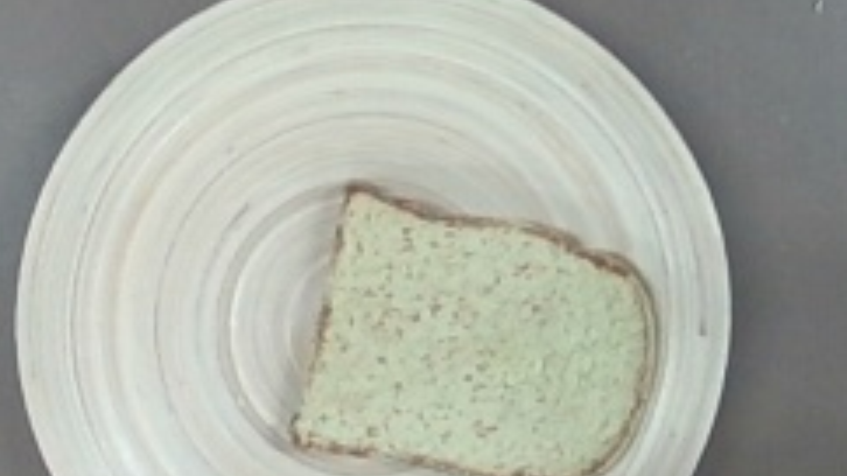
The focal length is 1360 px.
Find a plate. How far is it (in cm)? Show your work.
Location: (428, 85)
Opposite edges: (19, 323), (726, 323)
Span in pixels = 726 - 19 = 707 px
Physical span ~ 30.1 cm
Depth = focal length * physical span / span in pixels = 1360 * 30.1 / 707 = 57.9 cm
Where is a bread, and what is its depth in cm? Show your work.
Location: (481, 348)
Opposite edges: (324, 315), (648, 389)
Span in pixels = sqrt((648 - 324)**2 + (389 - 315)**2) = 332 px
Physical span ~ 14.0 cm
Depth = focal length * physical span / span in pixels = 1360 * 14.0 / 332 = 57.3 cm
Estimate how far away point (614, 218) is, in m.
0.570
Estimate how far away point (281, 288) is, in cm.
60.2
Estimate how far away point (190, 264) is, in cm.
59.5
